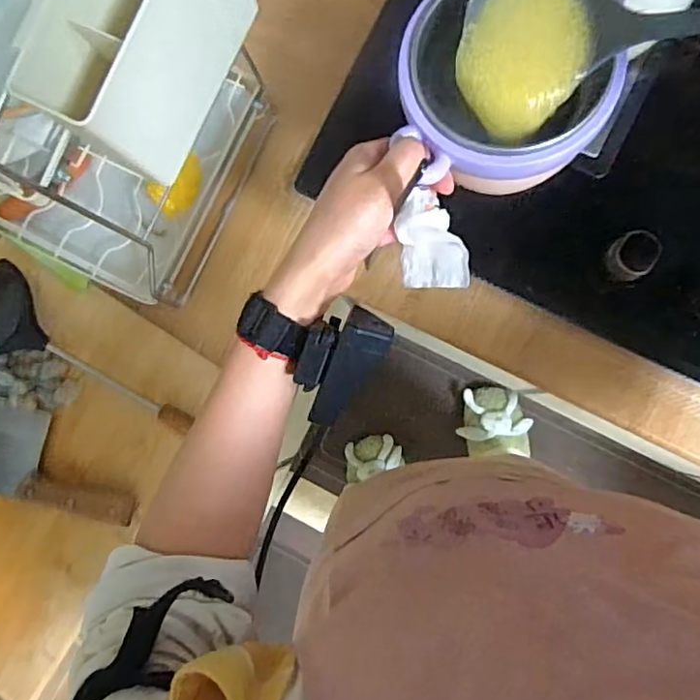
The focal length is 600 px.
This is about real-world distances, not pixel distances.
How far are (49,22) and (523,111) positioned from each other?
264mm

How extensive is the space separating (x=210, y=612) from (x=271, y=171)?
45.6 cm

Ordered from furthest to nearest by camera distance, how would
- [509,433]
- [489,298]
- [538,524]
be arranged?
[509,433]
[489,298]
[538,524]

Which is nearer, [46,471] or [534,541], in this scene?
[534,541]

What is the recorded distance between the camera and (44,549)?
0.62 metres

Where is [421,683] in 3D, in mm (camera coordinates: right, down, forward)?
(30, 140, 245)

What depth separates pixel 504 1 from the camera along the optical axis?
349 millimetres

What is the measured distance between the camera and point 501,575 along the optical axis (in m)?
0.31

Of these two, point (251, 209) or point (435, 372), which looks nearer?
point (251, 209)

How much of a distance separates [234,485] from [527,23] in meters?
0.32

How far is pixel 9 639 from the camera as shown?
2.009 ft

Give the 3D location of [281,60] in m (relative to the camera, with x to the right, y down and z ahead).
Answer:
(-0.070, -0.295, 0.624)

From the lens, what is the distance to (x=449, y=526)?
392 mm

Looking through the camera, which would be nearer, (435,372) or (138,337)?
(138,337)

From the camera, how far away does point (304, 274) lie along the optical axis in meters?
0.35

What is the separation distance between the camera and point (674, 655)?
0.24 m

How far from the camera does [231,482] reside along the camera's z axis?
35.6cm

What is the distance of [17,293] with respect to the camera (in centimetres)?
61.8

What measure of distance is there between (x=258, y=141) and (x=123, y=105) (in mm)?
300

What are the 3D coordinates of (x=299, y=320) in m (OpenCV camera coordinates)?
(-0.029, -0.017, 0.353)

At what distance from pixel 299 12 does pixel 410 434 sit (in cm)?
90.3

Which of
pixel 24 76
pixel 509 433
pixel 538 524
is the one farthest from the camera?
pixel 509 433

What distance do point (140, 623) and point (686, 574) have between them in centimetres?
27.8
